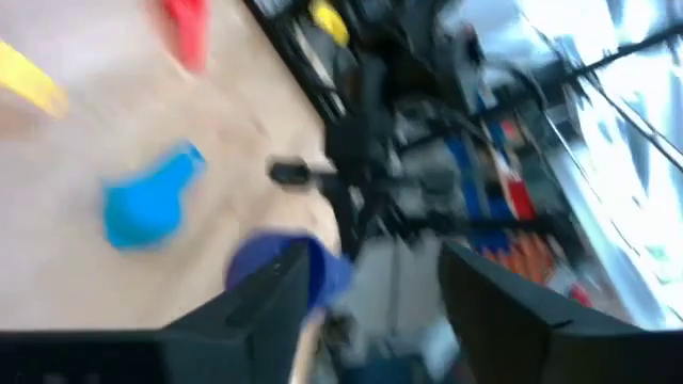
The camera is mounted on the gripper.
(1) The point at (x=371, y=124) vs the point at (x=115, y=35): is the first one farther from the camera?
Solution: No.
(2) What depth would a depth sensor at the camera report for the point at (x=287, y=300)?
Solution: 7.7cm.
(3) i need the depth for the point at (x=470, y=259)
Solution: 8.6cm.
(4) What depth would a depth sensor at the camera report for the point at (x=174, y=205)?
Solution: 32.7cm.
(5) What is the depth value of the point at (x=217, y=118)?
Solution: 46.5cm.
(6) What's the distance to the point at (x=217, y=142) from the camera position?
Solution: 45.1cm.
